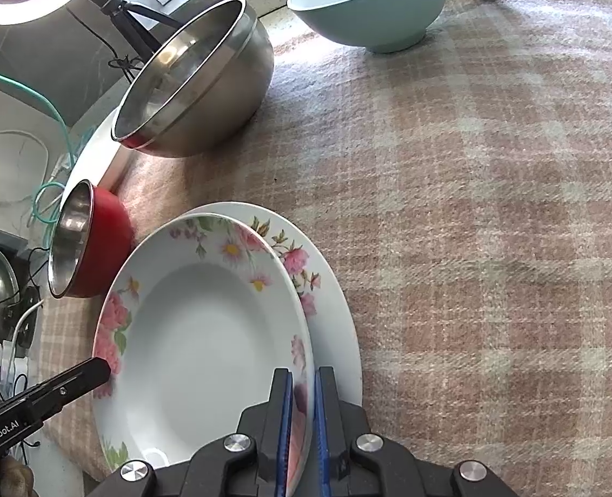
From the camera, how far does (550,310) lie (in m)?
0.112

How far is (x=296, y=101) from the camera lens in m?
0.228

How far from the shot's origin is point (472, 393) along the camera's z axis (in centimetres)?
11.5

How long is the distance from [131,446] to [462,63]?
32.4 centimetres

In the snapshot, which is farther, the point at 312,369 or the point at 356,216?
the point at 356,216

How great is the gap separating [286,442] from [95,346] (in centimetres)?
18.7

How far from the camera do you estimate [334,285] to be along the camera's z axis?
0.136m

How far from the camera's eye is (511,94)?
0.491 ft

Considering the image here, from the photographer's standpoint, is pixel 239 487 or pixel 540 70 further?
pixel 540 70

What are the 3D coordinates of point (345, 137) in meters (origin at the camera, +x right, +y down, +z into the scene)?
(0.024, -0.068, 0.194)

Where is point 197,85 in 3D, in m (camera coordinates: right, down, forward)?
(-0.063, -0.099, 0.174)

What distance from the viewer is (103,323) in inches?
7.83

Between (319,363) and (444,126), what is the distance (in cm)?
13.9

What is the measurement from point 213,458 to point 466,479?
60 millimetres

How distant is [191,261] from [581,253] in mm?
205

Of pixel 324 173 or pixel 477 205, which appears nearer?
pixel 477 205

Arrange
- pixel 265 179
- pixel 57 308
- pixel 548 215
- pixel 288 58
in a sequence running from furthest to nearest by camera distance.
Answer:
pixel 57 308 > pixel 288 58 > pixel 265 179 > pixel 548 215

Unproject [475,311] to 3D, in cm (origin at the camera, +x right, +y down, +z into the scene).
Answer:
(7.2, 2.5, 12.7)

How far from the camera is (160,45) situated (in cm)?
43.1

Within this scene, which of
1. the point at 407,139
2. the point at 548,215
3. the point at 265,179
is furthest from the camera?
the point at 265,179

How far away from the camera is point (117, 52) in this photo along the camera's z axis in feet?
1.483

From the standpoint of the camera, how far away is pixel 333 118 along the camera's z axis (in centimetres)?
20.5

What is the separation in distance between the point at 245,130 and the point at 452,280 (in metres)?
0.184
